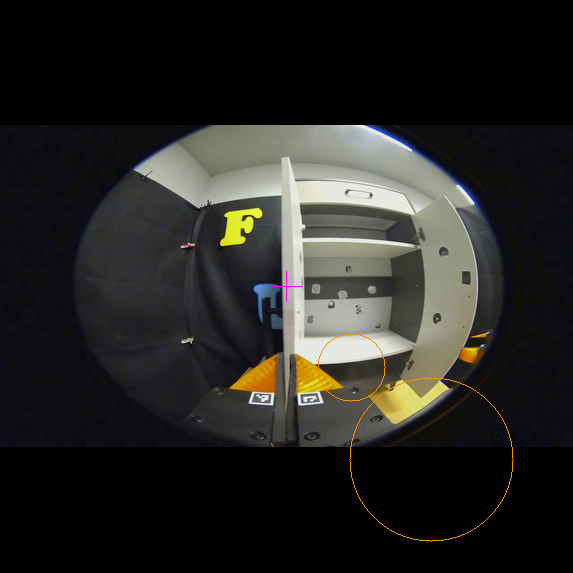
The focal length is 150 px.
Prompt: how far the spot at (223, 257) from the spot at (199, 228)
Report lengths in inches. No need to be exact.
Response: roughly 12 in

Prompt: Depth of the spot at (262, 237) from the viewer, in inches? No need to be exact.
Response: roughly 26 in

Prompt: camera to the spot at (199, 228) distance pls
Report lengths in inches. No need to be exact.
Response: roughly 27 in

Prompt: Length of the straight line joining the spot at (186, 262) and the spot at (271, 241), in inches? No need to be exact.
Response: roughly 21 in

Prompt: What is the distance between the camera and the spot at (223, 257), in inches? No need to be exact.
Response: roughly 26 in

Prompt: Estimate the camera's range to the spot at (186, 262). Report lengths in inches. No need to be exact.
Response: roughly 27 in

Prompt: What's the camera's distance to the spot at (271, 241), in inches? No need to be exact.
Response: roughly 26 in

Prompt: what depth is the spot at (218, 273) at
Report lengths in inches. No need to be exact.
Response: roughly 26 in

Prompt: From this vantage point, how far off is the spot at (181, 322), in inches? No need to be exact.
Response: roughly 25 in

